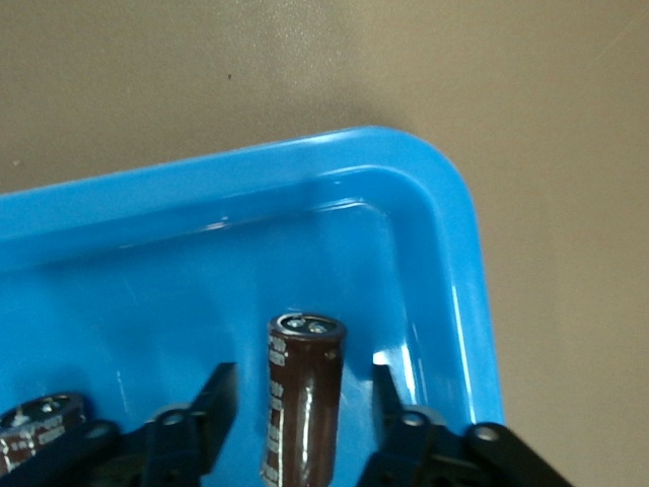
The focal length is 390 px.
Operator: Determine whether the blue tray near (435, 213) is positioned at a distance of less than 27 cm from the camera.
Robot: Yep
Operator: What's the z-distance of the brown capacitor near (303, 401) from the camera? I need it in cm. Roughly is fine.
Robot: 14 cm or so.
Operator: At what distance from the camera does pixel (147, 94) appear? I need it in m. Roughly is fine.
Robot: 0.15 m.
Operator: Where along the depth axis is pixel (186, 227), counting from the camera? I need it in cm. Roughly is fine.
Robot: Its depth is about 15 cm.
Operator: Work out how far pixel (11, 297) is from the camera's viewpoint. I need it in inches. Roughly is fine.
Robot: The camera is 6 in from pixel (11, 297).
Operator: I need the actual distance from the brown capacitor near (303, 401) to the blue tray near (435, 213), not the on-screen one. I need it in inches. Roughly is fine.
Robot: ~3 in
